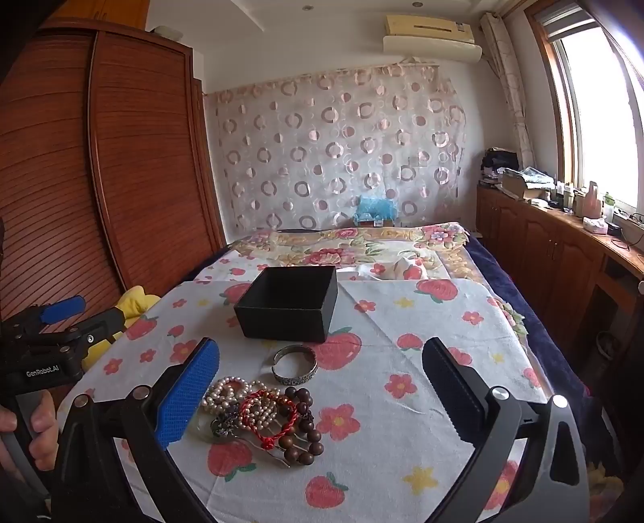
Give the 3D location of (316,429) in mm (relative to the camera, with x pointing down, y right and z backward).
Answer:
(158, -4, -212)

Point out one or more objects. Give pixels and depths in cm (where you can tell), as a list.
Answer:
- red cord bracelet (268, 412)
- silver cuff bracelet (296, 364)
- open black box (288, 304)
- floral bed (354, 246): 136.7 cm

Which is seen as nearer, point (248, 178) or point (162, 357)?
point (162, 357)

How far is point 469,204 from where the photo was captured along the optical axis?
192.4 centimetres

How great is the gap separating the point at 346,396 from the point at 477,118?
2.417 m

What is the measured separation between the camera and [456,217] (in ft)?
6.562

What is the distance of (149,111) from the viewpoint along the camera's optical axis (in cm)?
77.3

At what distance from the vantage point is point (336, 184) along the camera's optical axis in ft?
6.869

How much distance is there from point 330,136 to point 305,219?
0.799 meters

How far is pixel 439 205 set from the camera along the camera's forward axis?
1977 mm

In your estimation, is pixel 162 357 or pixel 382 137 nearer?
pixel 162 357

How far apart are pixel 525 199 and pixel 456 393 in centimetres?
178.7

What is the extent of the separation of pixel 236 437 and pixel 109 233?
92.4 centimetres

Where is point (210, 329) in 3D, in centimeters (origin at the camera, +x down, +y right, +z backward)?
(9.7, -18.6, -38.2)

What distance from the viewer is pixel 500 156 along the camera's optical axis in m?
1.483

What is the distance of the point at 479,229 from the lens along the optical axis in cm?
190.1

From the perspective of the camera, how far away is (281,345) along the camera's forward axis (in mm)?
335

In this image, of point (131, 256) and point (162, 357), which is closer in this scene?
point (162, 357)
